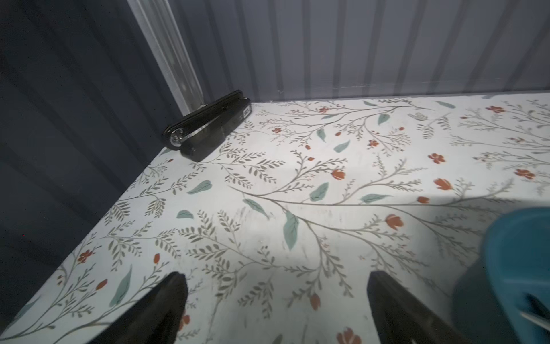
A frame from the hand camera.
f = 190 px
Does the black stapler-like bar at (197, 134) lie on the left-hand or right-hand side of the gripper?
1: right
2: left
2
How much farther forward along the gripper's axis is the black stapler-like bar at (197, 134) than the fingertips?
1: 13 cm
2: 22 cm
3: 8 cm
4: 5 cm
2
